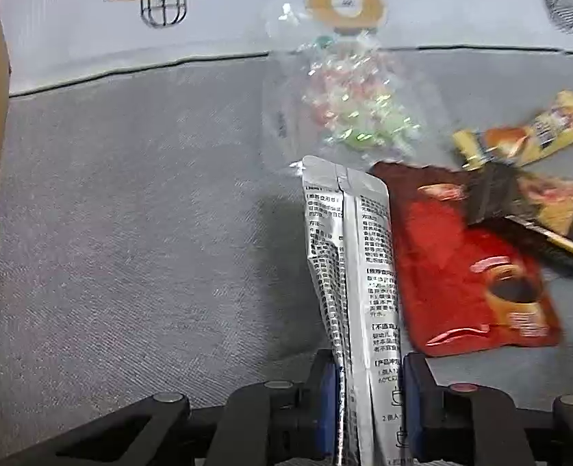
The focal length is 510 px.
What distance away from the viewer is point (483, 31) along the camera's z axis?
381mm

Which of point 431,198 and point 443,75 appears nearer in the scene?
point 431,198

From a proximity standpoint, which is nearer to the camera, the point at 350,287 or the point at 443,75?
the point at 350,287

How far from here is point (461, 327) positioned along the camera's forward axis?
0.205 m

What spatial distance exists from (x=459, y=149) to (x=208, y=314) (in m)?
0.177

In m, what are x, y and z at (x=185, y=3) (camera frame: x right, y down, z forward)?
(-0.073, -0.154, 0.321)

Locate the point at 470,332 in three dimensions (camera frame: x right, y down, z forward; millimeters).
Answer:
(77, 43, 204)

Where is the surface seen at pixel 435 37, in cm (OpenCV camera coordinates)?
(11.2, -15.4, 36.6)

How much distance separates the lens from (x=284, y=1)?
1.123 ft

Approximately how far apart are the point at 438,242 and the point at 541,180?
0.083 m

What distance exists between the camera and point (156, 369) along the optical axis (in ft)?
0.613

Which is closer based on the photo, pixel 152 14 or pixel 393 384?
pixel 393 384

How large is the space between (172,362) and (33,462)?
0.120 m

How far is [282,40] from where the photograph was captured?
1.080ft

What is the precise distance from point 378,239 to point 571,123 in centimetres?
21.0

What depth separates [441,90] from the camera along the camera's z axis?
1.056 ft

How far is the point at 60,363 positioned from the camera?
7.22 inches

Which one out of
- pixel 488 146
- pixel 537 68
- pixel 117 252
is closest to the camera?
pixel 117 252

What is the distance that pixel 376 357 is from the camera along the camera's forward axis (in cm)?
14.3

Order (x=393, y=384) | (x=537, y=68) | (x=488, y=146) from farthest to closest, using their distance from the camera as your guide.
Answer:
(x=537, y=68) > (x=488, y=146) > (x=393, y=384)

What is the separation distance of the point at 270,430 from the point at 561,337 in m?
0.182

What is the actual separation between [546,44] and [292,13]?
0.234 metres

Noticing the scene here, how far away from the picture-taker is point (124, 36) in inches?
12.07
